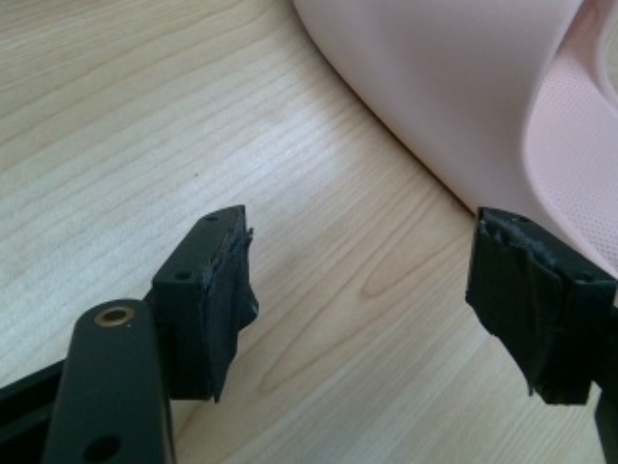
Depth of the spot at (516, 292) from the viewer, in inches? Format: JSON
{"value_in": 3.3}
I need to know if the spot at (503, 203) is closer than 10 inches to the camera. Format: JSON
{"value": true}
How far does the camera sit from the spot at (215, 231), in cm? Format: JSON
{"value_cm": 9.1}
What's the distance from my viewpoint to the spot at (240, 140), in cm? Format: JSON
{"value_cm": 16.1}
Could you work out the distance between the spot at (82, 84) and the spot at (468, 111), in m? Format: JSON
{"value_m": 0.139}
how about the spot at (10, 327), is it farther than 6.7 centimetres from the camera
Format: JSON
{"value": true}
